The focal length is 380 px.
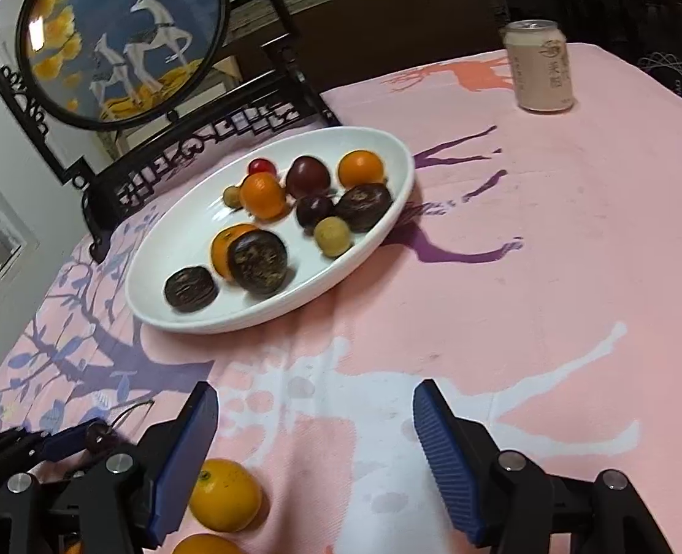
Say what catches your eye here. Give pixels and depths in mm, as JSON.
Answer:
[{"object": "drink can", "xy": [538, 66], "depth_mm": 278}, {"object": "round deer screen", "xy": [127, 20], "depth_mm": 345}]

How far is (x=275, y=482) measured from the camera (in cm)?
16.1

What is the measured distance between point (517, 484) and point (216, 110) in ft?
1.692

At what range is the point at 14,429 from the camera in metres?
0.175

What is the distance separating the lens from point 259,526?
145 millimetres

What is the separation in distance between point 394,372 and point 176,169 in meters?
0.456

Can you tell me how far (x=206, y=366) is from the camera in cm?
23.2

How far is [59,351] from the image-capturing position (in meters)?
0.330

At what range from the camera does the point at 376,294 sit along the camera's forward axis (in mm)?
225

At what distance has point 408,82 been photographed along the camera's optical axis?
1.588 feet

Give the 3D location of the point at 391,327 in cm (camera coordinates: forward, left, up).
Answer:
(20.4, -2.8, -2.8)

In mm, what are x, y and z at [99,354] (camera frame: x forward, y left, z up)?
(277, 211, -66)

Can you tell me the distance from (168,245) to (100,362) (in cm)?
13.0

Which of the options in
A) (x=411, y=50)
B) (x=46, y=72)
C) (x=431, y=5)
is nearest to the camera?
(x=46, y=72)

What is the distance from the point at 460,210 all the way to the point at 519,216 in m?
0.043

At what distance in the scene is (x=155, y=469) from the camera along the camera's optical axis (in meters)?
0.071

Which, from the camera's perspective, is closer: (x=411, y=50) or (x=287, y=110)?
(x=287, y=110)

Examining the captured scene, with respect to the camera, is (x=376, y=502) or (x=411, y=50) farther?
(x=411, y=50)
